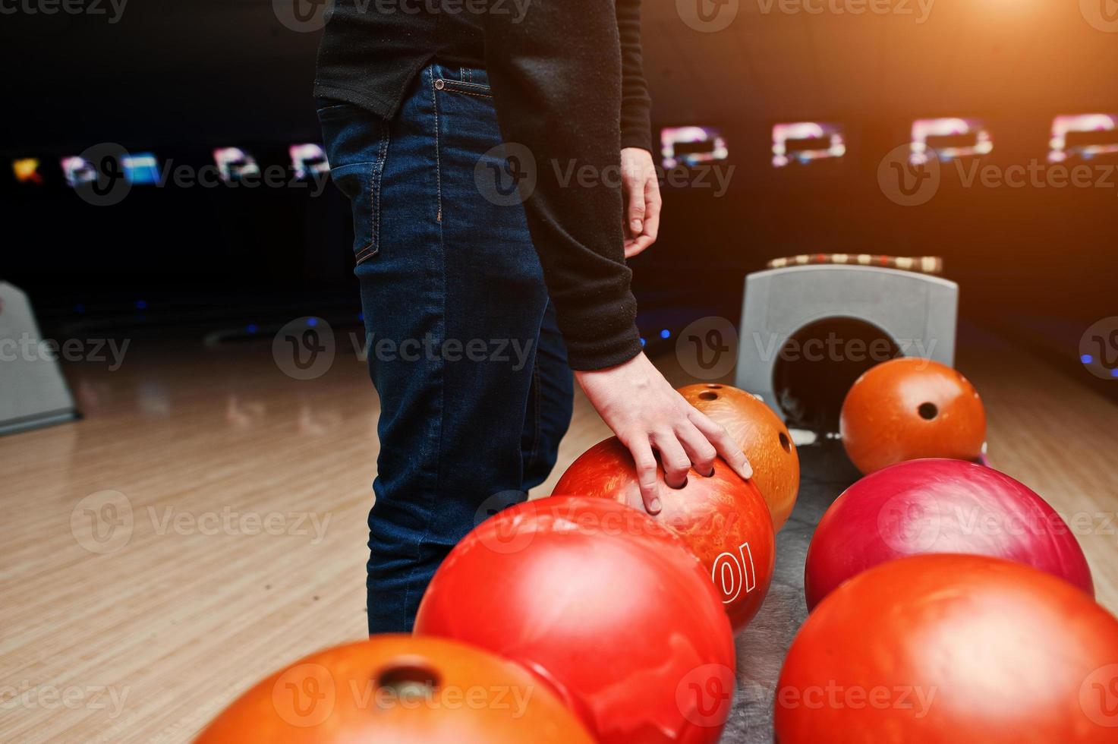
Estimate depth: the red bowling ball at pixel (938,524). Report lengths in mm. 909 mm
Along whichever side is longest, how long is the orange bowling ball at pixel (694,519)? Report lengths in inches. 7.9 in
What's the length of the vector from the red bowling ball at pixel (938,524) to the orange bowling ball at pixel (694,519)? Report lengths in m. 0.213 m
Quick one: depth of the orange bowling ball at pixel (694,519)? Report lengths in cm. 90.9 cm
